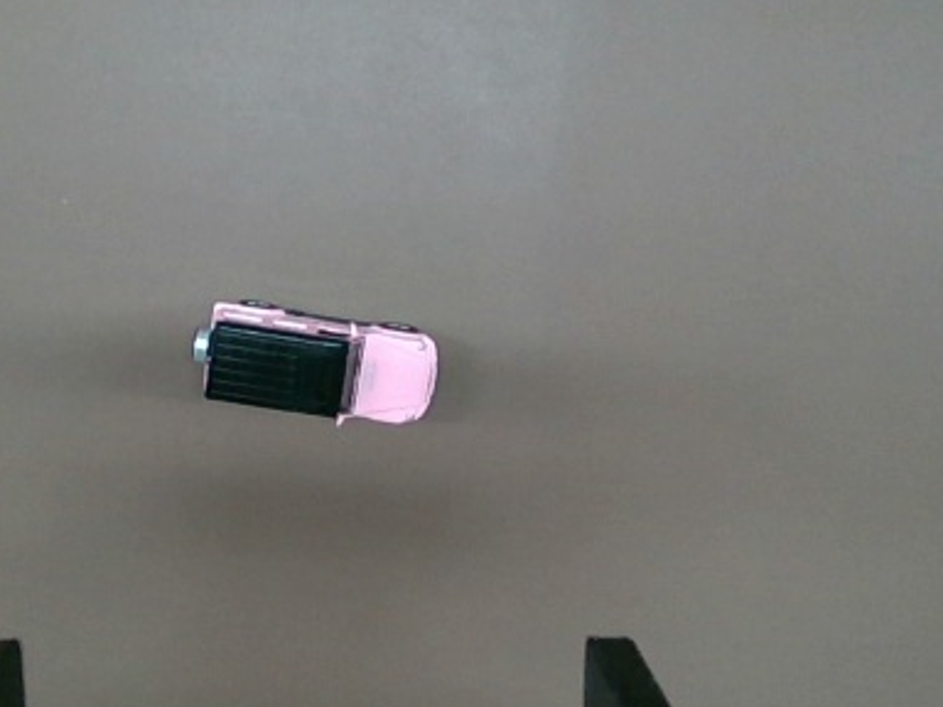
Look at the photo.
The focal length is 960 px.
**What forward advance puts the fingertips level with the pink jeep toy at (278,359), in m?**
0.33

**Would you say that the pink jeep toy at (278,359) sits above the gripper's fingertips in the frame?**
yes

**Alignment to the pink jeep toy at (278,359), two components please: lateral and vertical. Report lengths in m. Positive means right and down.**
[-0.04, 0.00]

